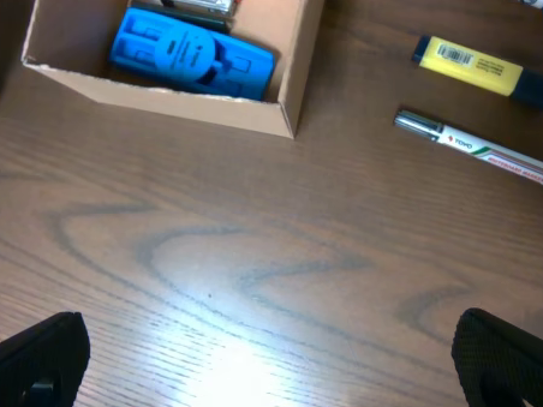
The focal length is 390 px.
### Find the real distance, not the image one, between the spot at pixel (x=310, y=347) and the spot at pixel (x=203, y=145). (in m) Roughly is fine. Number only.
0.20

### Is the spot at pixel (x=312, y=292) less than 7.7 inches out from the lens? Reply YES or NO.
NO

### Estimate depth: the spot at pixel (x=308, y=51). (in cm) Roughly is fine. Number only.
31

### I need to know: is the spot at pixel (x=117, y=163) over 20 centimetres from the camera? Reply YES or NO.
YES

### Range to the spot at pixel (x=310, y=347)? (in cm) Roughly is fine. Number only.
33

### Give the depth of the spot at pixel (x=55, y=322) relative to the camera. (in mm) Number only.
85

